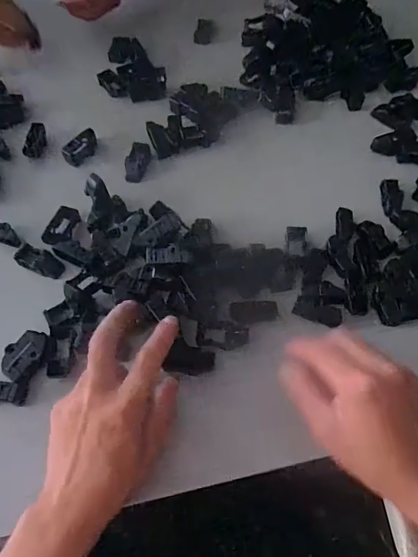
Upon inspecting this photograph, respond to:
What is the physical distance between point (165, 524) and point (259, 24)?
636 mm

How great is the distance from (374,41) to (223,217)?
319 millimetres

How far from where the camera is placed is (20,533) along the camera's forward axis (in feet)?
0.99

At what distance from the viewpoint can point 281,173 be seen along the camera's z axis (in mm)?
548

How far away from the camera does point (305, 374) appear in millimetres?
344

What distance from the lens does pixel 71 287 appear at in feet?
1.36

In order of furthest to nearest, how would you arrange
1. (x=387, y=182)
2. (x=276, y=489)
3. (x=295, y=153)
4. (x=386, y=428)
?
(x=295, y=153) > (x=387, y=182) > (x=276, y=489) > (x=386, y=428)

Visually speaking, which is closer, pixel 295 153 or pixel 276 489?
pixel 276 489

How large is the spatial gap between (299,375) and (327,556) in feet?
0.54

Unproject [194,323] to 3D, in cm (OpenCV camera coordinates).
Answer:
(-1.4, 4.3, 40.6)

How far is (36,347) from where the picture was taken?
0.40 meters

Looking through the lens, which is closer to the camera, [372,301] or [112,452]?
[112,452]

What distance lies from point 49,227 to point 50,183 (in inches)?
2.87

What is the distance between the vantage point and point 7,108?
1.829ft

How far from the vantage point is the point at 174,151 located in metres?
0.53

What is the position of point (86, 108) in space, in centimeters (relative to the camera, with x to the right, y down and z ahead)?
(-16.4, -22.7, 56.6)

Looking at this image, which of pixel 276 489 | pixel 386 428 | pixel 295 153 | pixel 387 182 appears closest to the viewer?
pixel 386 428

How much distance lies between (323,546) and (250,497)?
0.07 metres

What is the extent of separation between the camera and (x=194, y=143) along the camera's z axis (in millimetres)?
538

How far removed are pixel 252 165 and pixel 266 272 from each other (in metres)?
0.18

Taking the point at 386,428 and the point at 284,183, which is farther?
the point at 284,183

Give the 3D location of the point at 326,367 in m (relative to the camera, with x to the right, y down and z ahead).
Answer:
(0.092, 0.070, 0.333)

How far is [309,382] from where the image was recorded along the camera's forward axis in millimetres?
341
